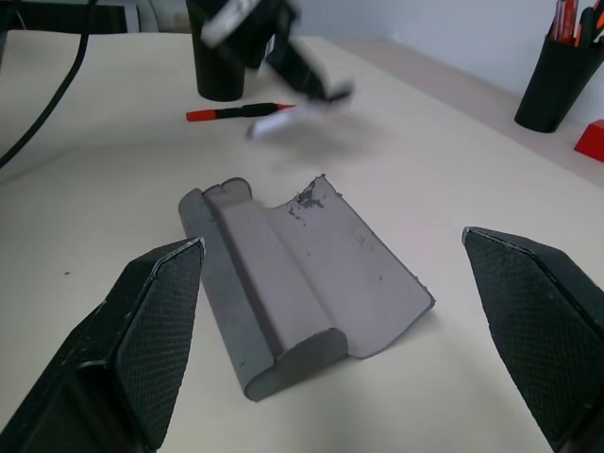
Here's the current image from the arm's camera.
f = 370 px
- In three-dimensional space, how far apart are the red marker at (239, 113) and pixel (587, 75) (centimetres)? Just the number.
= 47.9
- I'm trying to tell which is farther from the camera, pixel (339, 271) or pixel (587, 75).
= pixel (587, 75)
- How far does the red marker at (239, 113) lie from the point of view of this shot (centimetres)? Just the number.
= 45.3
